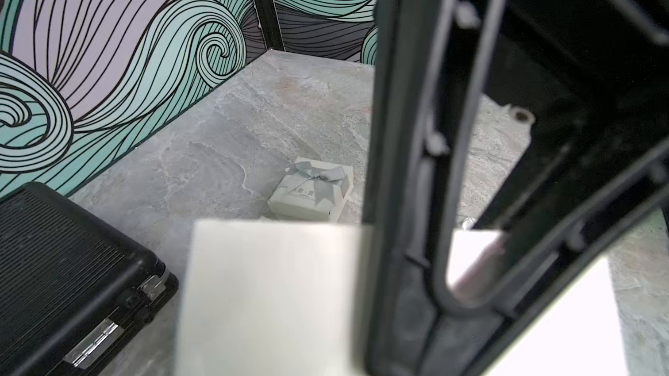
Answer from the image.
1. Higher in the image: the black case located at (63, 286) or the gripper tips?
The black case located at (63, 286) is higher in the image.
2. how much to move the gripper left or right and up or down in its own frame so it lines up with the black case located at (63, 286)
It's 25.5 cm left and 9.0 cm down in the gripper's frame.
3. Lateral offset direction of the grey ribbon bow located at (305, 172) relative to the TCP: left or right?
Left for the grey ribbon bow located at (305, 172).
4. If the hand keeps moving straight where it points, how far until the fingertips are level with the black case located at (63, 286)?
About 11.7 cm along the axis.
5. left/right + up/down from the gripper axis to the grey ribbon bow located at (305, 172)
It's 8.5 cm left and 5.9 cm down.
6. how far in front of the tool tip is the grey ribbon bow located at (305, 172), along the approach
The grey ribbon bow located at (305, 172): 25.6 cm.
